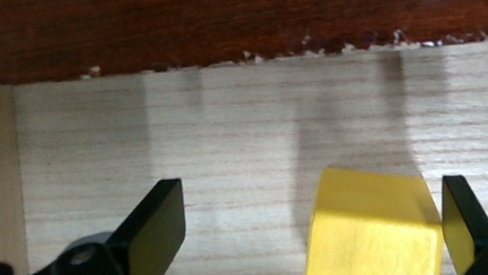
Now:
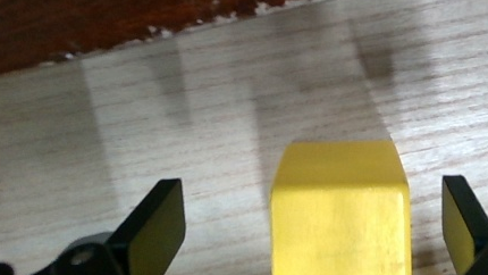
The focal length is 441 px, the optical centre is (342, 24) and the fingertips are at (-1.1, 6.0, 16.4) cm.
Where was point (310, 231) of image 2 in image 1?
[345, 257]
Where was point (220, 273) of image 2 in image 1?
out of view
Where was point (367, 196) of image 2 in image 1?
[403, 231]
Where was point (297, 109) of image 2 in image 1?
[337, 136]
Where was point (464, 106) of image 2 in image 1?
out of view
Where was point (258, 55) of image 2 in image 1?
[307, 79]
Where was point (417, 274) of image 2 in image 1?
out of view
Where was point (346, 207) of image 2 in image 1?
[382, 239]
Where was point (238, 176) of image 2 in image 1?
[272, 192]
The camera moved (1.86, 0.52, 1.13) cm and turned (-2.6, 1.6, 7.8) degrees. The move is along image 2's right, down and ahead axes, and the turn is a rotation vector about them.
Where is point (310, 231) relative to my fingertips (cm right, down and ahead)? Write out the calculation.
Match in image 1: (345, 257)
Lens distortion: small
With the camera's turn undone = (345, 257) rotated by (2.6, -1.6, -7.8) degrees = (362, 230)
Shift in x = 362 - 310 = 52 px
Pixels from centre = 362 - 342 = 20 px
Depth = (focal length * move right - pixels from centre * move ahead) / shift = (441 * 1.86 - 20 * 1.13) / 52 = (820.26 - 22.6) / 52 = 797.66 / 52 = 15.3 cm
Right of the camera = (x - centre x) * depth / focal length = (310 - 342) * 15.3 / 441 = -1.1 cm
Down from the camera = (y - centre y) * depth / focal length = (231 - 24) * 15.3 / 441 = 7.2 cm
From the fingertips = (right, down, depth) - fingertips = (-1.1, 7.2, 15.3) - (-1.1, 6.0, 16.4) = (0.0, 1.2, -1.1) cm
Between the fingers? maybe
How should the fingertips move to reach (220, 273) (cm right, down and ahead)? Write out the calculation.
Match in image 1: out of view, so can't triangulate
Depth: about 20.1 cm
Right of the camera: about -5.6 cm
Down from the camera: about 11.5 cm
From the fingertips = (right, down, depth) - fingertips = (-5.6, 11.5, 20.1) - (-1.1, 6.0, 16.4) = (-4.5, 5.5, 3.7) cm
Between the fingers? no
